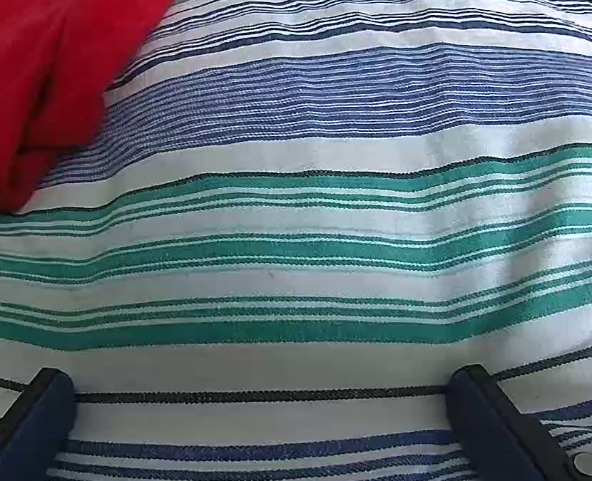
Input: What's the z-distance of pixel [381, 187] from the camera? Answer in a sentence.
Output: Pixel [381, 187] sits 12.5 cm from the camera.
Input: What distance is pixel [190, 157] from the camera at? Answer in a sentence.
Output: The camera sees pixel [190, 157] at a depth of 14.0 cm.
Input: What is the distance between the camera and pixel [125, 280]? Answer in a sentence.
Output: The distance from the camera to pixel [125, 280] is 11.3 cm.
Input: Does pixel [511, 7] appear closer to the camera than pixel [511, 473] in this picture? Write 1 for yes and 0 for no.
Output: 0
Input: Which is nearer to the camera, would you say: pixel [339, 162] or pixel [90, 412]? Answer in a sentence.
Output: From the camera's viewpoint, the closer of pixel [339, 162] and pixel [90, 412] is pixel [90, 412].
